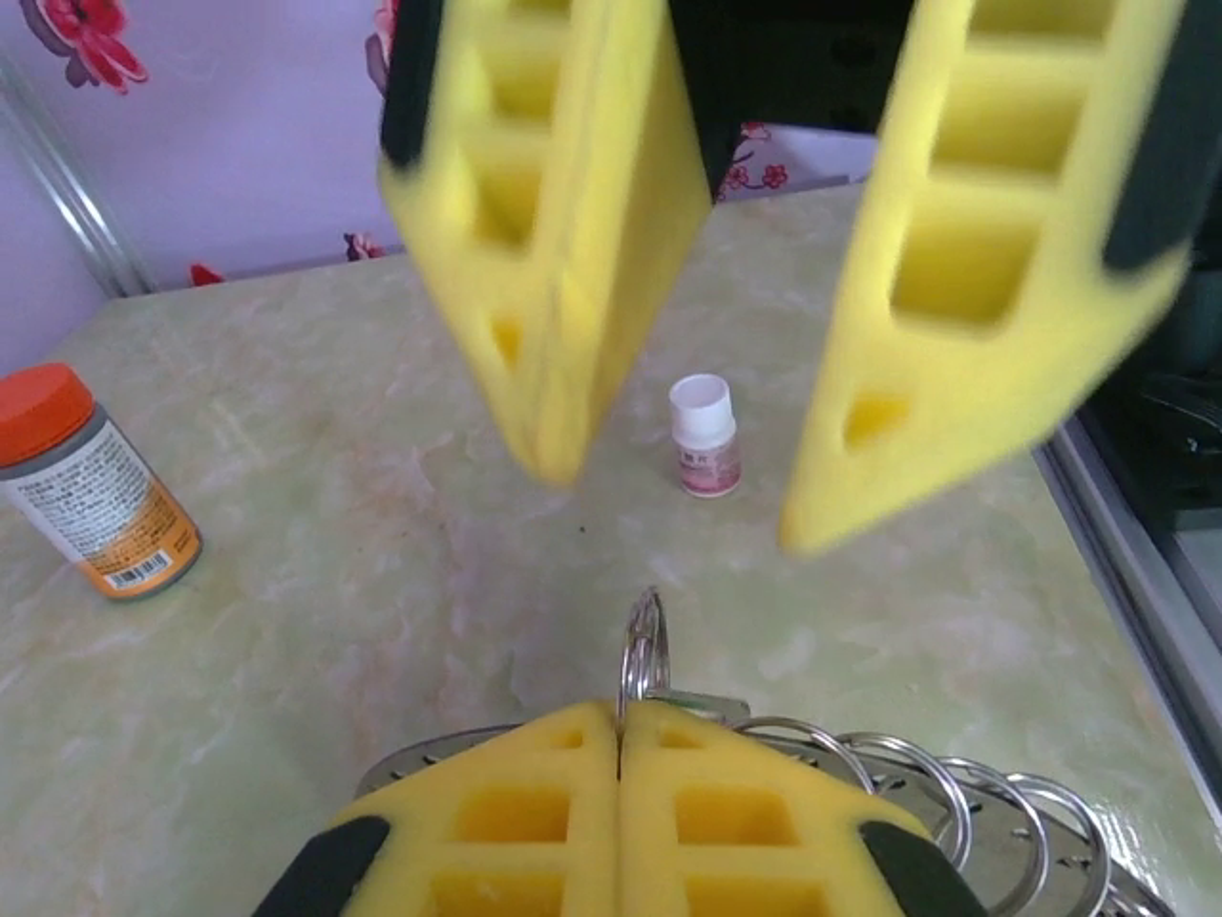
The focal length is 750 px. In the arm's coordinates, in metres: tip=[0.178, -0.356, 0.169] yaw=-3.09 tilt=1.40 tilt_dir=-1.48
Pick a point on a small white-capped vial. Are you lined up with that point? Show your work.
Small white-capped vial: at (703, 436)
Where the gripper would land if it went straight down: below the image
Gap right in the image ≈ 0.007 m
Gap up in the image ≈ 0.200 m
Image right, in the arm's axes = (cos(yaw), sin(yaw)) = (cos(-3.09), sin(-3.09)) = (-0.999, -0.052)
Image up, in the arm's axes = (-sin(yaw), cos(yaw)) = (0.052, -0.999)
Move = gap right × image right + gap up × image up = 0.007 × (-0.999, -0.052) + 0.200 × (0.052, -0.999) = (0.003, -0.200) m
Target = tip + move = (0.178, -0.356) + (0.003, -0.200) = (0.181, -0.556) m
Length of the move = √(0.003² + (-0.200)²) = 0.200 m
Lined up (within 0.02 m)? 0.200 ≥ 0.02, so no
